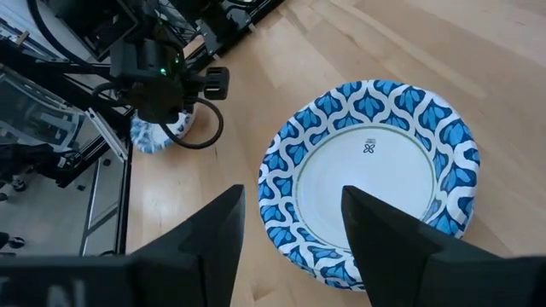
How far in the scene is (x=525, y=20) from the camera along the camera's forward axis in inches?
11.77

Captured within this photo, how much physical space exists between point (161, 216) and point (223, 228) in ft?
1.51

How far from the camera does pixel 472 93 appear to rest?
29.1 cm

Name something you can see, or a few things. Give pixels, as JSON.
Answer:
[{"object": "single bowl", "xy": [156, 135]}]

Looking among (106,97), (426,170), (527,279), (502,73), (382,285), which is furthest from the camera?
(106,97)

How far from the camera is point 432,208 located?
0.21m

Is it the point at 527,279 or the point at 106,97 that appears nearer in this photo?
the point at 527,279

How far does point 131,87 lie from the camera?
0.30m

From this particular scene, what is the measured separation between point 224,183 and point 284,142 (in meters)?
0.17

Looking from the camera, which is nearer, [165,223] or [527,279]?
[527,279]

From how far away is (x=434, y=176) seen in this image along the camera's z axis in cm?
23.1

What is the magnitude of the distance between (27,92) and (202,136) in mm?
3532

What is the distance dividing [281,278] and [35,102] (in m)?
3.77

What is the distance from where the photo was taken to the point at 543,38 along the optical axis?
0.28 m

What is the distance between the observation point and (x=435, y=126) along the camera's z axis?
22.6 cm

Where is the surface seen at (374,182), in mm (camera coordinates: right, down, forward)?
(103, 28, 274)

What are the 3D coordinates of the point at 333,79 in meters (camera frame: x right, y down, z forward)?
(0.093, -0.113, 0.418)

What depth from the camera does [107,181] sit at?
9.408 ft
